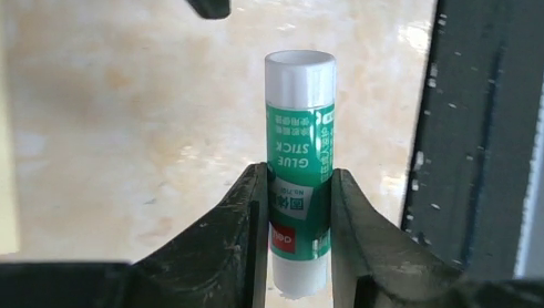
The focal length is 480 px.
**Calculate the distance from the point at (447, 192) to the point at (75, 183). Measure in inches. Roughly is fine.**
Approximately 10 inches

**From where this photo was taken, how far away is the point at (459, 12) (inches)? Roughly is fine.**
Approximately 14 inches

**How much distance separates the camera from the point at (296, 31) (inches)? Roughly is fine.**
Approximately 12 inches

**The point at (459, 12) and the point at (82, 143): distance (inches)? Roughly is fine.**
Approximately 11 inches

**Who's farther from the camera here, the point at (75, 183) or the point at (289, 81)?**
The point at (75, 183)

